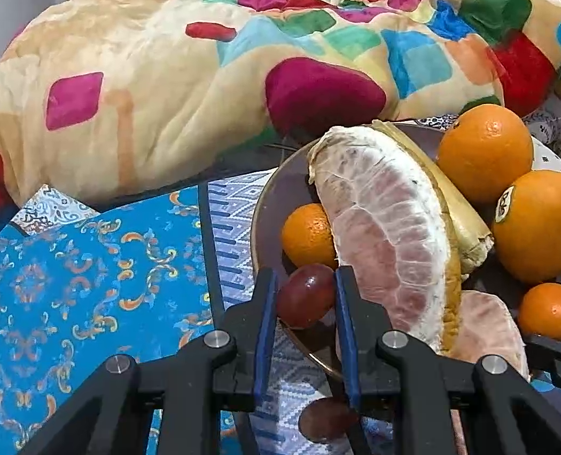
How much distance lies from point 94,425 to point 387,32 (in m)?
0.550

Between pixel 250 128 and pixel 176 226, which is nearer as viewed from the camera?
pixel 176 226

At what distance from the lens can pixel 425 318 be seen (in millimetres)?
106

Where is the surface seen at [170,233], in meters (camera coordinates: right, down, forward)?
(-0.068, 0.005, 0.196)

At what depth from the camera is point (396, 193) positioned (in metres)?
0.122

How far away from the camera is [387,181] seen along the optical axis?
127mm

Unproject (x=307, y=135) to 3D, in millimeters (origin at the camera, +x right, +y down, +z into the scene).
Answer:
(31, -107, 371)

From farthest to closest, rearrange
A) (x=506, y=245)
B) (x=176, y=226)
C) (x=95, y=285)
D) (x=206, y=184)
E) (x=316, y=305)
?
(x=206, y=184), (x=176, y=226), (x=95, y=285), (x=506, y=245), (x=316, y=305)

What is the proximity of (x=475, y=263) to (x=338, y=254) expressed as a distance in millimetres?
68

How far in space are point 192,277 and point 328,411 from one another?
101 millimetres

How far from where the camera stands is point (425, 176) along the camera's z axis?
0.123 meters

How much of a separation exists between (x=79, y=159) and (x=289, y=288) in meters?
0.351

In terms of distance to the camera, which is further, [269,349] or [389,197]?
[389,197]

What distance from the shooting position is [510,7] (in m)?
0.397

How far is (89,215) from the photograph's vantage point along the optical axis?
31.0 cm

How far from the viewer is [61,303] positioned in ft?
0.539

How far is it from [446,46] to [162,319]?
0.555 meters

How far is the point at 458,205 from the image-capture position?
0.491 feet

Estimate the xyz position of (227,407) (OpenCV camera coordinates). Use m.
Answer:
(-0.014, 0.045, 0.072)

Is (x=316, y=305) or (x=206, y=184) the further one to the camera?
(x=206, y=184)

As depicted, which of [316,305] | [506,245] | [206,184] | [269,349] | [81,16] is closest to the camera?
[269,349]

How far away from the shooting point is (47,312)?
0.524ft
